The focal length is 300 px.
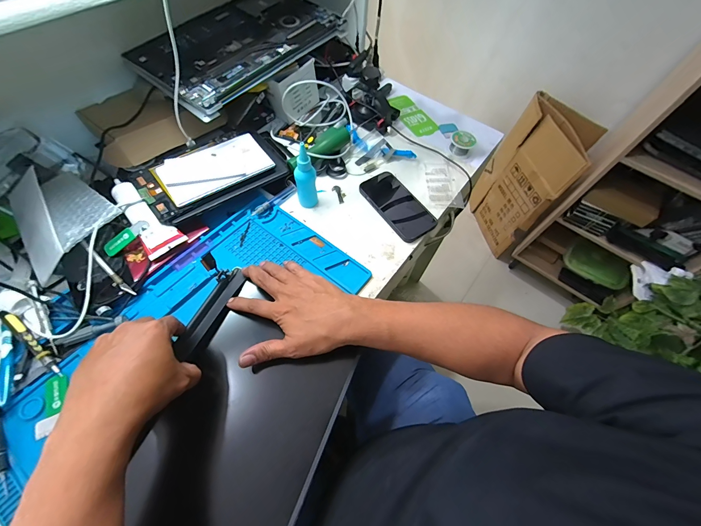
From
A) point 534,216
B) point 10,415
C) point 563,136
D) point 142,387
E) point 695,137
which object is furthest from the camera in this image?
point 534,216

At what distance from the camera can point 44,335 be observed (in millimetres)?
384

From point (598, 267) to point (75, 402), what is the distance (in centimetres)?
141.1

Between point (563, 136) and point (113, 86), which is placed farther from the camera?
point (563, 136)

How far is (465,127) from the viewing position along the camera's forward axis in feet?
2.24

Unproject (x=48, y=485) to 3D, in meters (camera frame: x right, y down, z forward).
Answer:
(-0.217, 0.160, 0.214)

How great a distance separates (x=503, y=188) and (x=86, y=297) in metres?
1.36

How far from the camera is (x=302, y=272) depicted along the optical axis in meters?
0.43

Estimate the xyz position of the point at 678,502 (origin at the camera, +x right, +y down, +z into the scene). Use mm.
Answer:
(172, 126, 157)

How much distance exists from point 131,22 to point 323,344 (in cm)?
63.0

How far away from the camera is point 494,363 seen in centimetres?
35.1

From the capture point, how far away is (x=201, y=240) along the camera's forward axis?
48.1cm

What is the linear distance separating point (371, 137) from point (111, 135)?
0.46m

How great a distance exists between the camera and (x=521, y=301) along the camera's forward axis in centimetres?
133.7

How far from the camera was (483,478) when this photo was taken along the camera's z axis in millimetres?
233

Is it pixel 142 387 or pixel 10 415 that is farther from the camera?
pixel 10 415

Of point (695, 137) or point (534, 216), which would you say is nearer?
point (695, 137)

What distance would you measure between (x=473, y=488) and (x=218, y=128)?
2.200 feet

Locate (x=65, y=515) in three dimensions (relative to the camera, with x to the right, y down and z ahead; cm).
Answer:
(-20.0, 17.7, 20.9)

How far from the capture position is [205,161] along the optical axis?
1.613 ft

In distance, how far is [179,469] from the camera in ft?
1.30

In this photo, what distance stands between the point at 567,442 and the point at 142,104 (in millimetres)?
717

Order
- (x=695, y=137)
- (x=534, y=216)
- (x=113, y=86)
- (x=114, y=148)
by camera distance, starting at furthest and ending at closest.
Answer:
(x=534, y=216)
(x=695, y=137)
(x=113, y=86)
(x=114, y=148)
